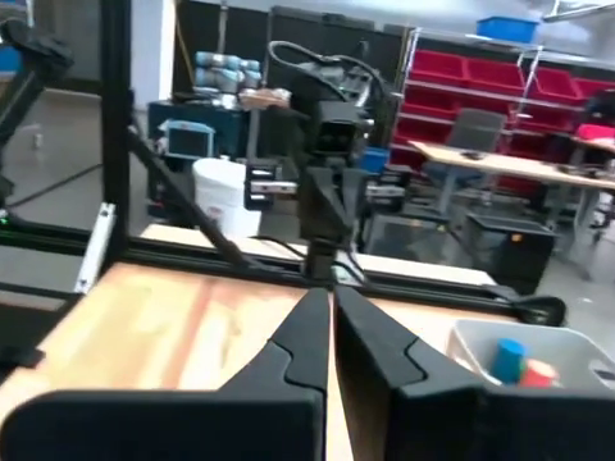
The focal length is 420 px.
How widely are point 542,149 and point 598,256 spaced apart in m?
1.110

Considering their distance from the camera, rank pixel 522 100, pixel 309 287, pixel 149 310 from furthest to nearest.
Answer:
pixel 522 100 → pixel 309 287 → pixel 149 310

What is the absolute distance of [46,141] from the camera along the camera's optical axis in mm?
4092

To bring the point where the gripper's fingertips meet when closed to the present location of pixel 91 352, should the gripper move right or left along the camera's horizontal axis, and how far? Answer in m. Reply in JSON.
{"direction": "left", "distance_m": 0.270}

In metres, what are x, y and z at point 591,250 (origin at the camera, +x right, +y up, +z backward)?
(2.595, -0.183, -3.915)

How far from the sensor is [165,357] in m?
0.505

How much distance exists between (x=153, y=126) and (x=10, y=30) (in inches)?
75.43

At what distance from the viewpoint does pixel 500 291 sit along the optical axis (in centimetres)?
80.4

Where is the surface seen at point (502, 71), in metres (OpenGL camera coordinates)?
(1.827, 1.498, -3.976)

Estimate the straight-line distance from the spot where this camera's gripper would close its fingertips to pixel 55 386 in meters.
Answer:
0.452

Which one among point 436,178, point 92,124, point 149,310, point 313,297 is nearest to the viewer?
point 313,297

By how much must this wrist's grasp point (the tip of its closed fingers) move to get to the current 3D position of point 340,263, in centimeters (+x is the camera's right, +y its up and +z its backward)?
(5.4, -4.1, -65.1)

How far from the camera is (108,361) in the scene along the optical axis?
1.574 ft

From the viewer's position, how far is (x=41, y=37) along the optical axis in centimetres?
72.2

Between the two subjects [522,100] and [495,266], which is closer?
[495,266]

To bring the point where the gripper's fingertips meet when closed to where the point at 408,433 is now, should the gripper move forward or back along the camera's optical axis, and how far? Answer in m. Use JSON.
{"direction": "back", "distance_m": 0.059}

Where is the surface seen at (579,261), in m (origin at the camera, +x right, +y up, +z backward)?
(2.312, -0.269, -3.633)

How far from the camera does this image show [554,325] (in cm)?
75.3

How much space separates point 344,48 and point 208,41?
55.00 inches

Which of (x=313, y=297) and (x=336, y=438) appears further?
(x=336, y=438)

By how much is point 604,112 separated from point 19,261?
4785 mm

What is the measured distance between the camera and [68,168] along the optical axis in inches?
137.89

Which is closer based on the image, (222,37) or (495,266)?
(495,266)

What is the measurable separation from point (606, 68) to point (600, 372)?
4.865m

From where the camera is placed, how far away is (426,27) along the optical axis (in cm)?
422.2

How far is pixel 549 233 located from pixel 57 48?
8.546 ft

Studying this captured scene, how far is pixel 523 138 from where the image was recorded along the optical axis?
160.83 inches
